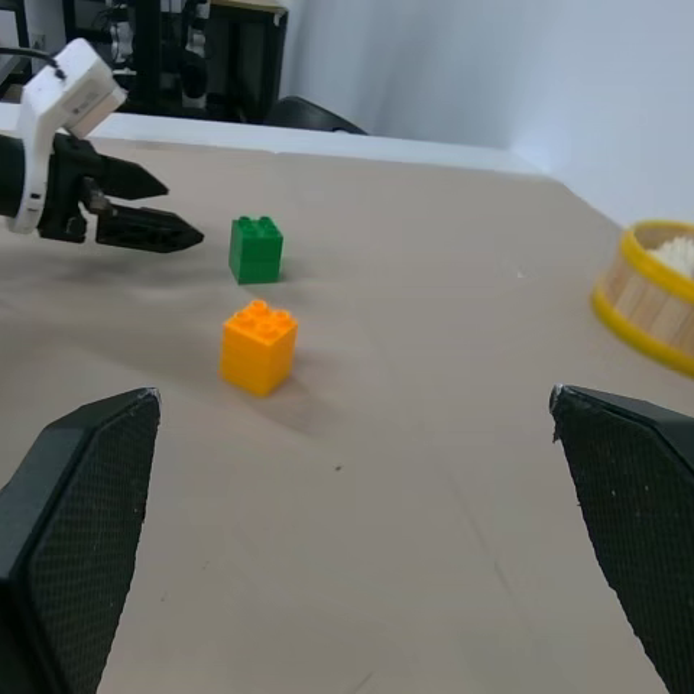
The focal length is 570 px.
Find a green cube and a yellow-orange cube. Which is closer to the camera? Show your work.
Green cube: at (256, 246), depth ≈ 42.4 cm
Yellow-orange cube: at (259, 336), depth ≈ 32.1 cm
Depths: 32.1 < 42.4
Answer: yellow-orange cube
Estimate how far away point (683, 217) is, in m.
0.586
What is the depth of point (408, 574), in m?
0.252
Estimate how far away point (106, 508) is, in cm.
7.5
